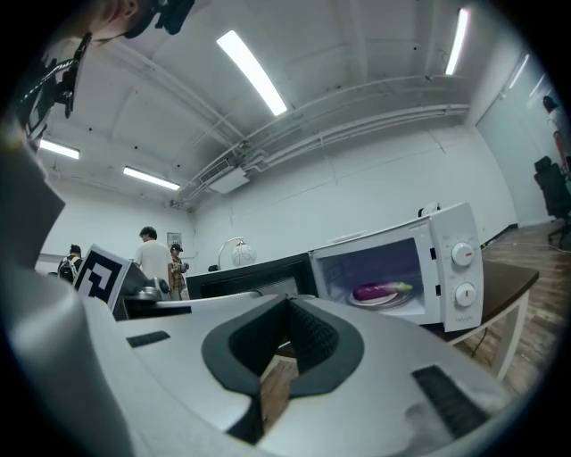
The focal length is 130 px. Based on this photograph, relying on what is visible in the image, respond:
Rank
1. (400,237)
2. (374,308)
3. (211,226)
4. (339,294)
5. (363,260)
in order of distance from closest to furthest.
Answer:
(400,237) → (374,308) → (339,294) → (363,260) → (211,226)

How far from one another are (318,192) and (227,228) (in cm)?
245.1

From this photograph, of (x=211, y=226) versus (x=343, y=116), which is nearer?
(x=343, y=116)

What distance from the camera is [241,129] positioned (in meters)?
2.25

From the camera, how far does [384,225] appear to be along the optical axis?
196.7 centimetres

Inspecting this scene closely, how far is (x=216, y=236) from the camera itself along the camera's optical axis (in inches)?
139.58

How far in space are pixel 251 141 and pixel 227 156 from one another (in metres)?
0.61

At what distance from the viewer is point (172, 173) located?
8.774 feet

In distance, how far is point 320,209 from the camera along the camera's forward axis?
8.059ft

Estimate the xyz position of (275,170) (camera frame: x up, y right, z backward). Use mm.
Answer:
(1268, -275, -2960)

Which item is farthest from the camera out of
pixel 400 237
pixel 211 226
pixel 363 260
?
pixel 211 226

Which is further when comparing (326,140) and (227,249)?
(227,249)

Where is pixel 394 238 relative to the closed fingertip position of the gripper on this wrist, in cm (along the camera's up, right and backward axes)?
(2.6, 23.7, -13.6)

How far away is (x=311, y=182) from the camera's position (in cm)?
258.0

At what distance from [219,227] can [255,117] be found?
9.343 feet

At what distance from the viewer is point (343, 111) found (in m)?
2.05

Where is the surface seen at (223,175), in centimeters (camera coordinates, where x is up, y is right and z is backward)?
(111.2, -139.9, -269.4)

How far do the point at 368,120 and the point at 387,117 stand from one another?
1.281ft

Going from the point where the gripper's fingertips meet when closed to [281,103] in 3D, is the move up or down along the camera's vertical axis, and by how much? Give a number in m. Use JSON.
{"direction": "up", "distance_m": 1.625}

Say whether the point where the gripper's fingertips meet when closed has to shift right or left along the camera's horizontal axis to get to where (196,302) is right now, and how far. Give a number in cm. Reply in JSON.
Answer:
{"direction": "left", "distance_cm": 7.0}

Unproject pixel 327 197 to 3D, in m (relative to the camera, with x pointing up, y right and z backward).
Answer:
(0.528, 0.758, -2.421)

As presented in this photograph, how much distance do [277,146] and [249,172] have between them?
87.9 cm

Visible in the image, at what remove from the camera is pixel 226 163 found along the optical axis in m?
2.46

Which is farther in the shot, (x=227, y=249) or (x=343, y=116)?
(x=227, y=249)

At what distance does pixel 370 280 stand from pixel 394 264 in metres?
0.13

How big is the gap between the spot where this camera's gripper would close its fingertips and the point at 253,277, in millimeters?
237

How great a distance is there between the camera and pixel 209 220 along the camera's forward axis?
375.6cm
